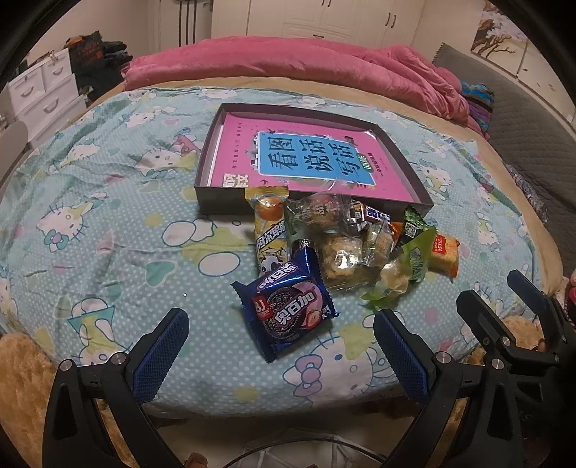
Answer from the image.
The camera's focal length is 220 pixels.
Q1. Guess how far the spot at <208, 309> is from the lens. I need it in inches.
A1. 6.9 inches.

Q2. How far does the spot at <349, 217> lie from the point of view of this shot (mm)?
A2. 205 millimeters.

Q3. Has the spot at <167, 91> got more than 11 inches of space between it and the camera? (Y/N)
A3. Y.

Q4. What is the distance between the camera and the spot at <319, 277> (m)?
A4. 0.177 meters.

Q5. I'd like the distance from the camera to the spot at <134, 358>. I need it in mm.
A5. 63 millimeters.

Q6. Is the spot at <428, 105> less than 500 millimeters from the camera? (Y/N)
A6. N.

